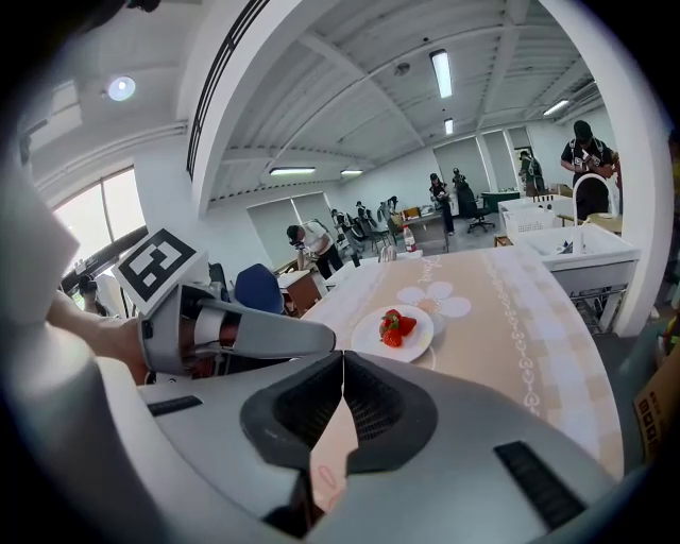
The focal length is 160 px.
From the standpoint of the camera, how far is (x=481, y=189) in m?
3.347

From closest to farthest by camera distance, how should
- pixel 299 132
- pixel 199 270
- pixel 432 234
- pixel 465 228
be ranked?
pixel 199 270
pixel 299 132
pixel 432 234
pixel 465 228

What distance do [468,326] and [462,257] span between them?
0.275 meters

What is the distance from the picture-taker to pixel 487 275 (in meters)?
0.298

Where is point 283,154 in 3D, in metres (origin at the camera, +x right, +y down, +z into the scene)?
(-1.126, -2.217, 2.514)

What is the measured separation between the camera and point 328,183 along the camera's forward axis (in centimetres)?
471.9

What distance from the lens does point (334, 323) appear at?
392mm

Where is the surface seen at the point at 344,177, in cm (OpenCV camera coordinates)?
(5.6, -302.9, 470.5)

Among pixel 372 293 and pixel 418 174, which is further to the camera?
pixel 418 174

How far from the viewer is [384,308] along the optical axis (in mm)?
356

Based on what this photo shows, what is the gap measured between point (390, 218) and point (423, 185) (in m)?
1.564

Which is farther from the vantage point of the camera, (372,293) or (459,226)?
(459,226)

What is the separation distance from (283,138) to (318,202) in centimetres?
258.7

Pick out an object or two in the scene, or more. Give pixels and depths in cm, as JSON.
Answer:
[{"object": "plate", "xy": [393, 333], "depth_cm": 24.9}]

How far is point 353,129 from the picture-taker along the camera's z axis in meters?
2.595

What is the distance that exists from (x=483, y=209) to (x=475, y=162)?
69.85 inches

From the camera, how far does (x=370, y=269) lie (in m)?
0.626

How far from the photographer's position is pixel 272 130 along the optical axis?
1.840 metres
